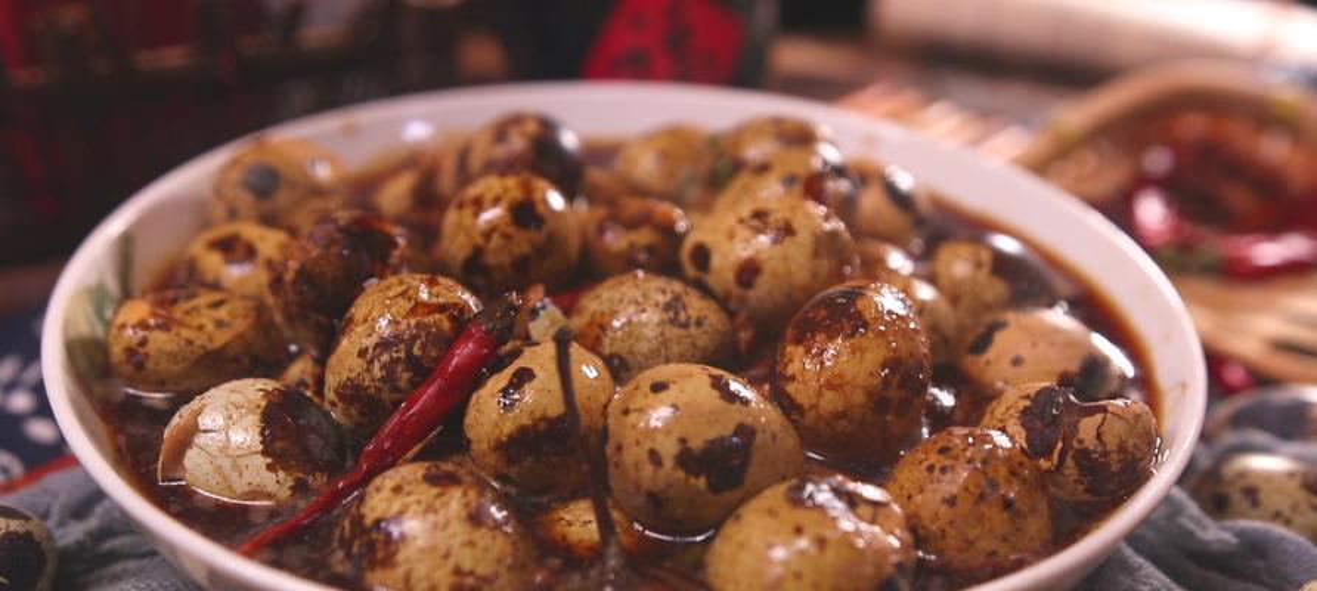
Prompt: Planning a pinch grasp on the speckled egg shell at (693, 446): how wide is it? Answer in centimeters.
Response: 2.6 centimetres

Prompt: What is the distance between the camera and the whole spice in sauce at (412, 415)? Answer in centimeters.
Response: 28.8 centimetres

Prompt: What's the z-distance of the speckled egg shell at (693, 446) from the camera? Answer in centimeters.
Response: 27.1 centimetres

